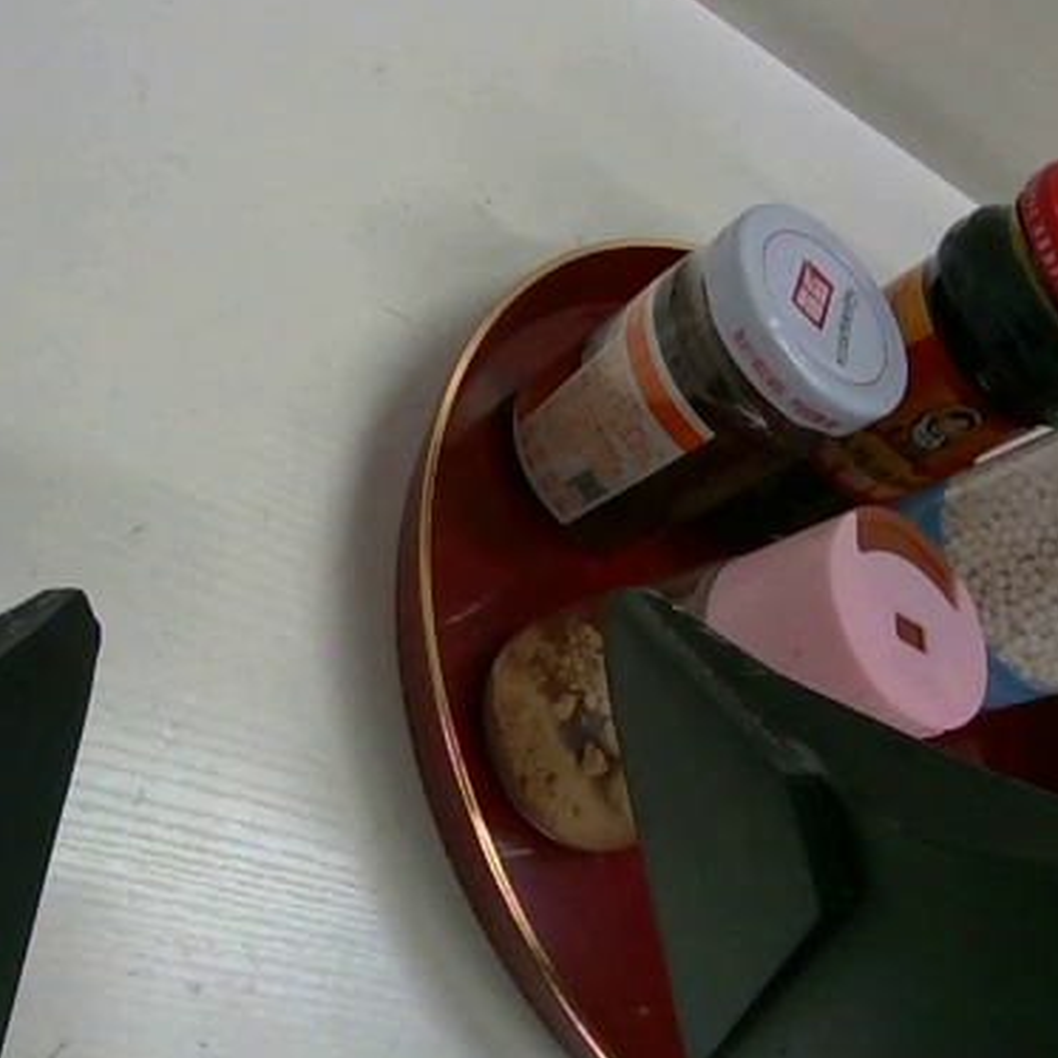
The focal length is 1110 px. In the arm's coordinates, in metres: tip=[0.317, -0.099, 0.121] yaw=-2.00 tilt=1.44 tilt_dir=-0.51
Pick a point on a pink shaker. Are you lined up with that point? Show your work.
Pink shaker: pixel (849, 605)
Spot straight below the gripper: (77, 797)
Error right in the image ≈ 0.107 m
Error up in the image ≈ 0.025 m
Image right, in the arm's axes = (cos(yaw), sin(yaw)) = (cos(-2.00), sin(-2.00)) = (-0.416, -0.909)
Image up, in the arm's axes = (-sin(yaw), cos(yaw)) = (0.909, -0.416)
Move = error right × image right + error up × image up = 0.107 × (-0.416, -0.909) + 0.025 × (0.909, -0.416) = (-0.022, -0.108) m
New position = tip + move = (0.317, -0.099) + (-0.022, -0.108) = (0.295, -0.207) m
Length of the move = √((-0.022)² + (-0.108)²) = 0.110 m
Lined up (within 0.02 m)? 0.110 ≥ 0.02, so no
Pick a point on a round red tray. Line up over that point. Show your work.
Round red tray: pixel (486, 563)
Spot straight below the gripper: (77, 797)
Error right in the image ≈ 0.103 m
Error up in the image ≈ 0.078 m
Image right, in the arm's axes = (cos(yaw), sin(yaw)) = (cos(-2.00), sin(-2.00)) = (-0.416, -0.909)
Image up, in the arm's axes = (-sin(yaw), cos(yaw)) = (0.909, -0.416)
Move = error right × image right + error up × image up = 0.103 × (-0.416, -0.909) + 0.078 × (0.909, -0.416) = (0.028, -0.126) m
New position = tip + move = (0.317, -0.099) + (0.028, -0.126) = (0.345, -0.225) m
Length of the move = √(0.028² + (-0.126)²) = 0.129 m
Lined up before moving (within 0.02 m)? 0.129 ≥ 0.02, so no
